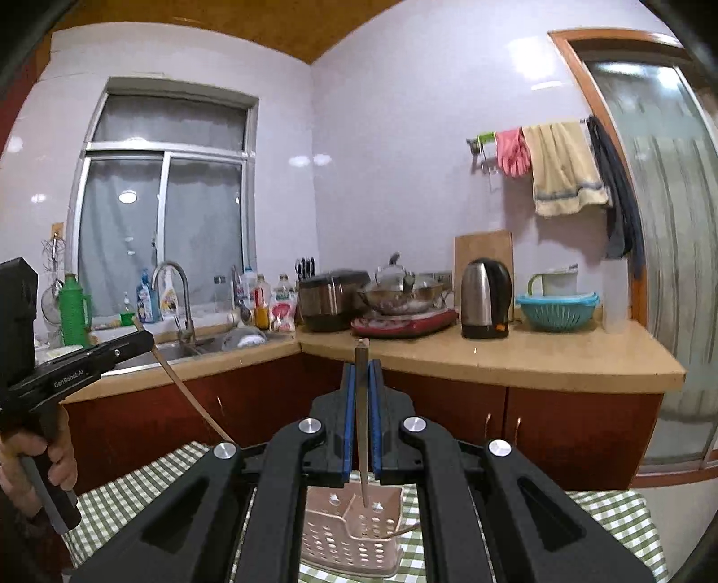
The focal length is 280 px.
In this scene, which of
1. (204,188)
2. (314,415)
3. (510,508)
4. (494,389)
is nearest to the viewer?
(510,508)

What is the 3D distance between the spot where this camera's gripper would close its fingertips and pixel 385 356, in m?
0.589

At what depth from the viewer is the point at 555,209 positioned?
0.751m

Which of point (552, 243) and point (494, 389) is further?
point (552, 243)

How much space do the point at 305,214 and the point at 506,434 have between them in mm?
1622

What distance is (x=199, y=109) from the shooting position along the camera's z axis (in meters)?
1.273

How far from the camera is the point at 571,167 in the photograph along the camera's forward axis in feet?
2.146

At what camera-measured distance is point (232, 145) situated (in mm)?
1486

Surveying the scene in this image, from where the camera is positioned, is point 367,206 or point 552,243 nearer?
point 552,243

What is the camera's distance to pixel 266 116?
1446mm

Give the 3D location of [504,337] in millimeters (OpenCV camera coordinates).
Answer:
(409, 97, 710)

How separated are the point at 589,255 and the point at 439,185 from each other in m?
0.718

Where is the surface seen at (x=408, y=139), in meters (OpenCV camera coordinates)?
(0.240, -0.827, 1.202)

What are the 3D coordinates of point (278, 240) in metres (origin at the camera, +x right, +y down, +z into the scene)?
(-0.489, -0.369, 1.550)

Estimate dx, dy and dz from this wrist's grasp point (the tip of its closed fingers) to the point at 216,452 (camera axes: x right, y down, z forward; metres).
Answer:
(-0.043, 0.007, -0.066)

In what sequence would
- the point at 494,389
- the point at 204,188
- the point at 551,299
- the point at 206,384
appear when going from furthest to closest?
1. the point at 204,188
2. the point at 206,384
3. the point at 551,299
4. the point at 494,389

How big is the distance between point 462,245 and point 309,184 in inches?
44.99

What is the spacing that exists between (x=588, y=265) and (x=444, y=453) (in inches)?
41.72

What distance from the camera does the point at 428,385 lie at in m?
0.633

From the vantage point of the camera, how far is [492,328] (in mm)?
702

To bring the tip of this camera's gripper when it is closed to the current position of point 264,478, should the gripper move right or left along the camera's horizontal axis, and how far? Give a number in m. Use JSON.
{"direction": "left", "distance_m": 0.025}

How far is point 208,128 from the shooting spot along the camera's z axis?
1.358 meters

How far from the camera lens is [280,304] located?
4.118ft

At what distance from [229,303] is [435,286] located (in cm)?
108.3

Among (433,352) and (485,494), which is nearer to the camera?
(485,494)

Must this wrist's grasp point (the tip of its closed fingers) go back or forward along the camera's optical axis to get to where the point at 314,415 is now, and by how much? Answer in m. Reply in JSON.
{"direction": "back", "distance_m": 0.040}

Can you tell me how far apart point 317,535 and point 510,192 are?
117.7cm
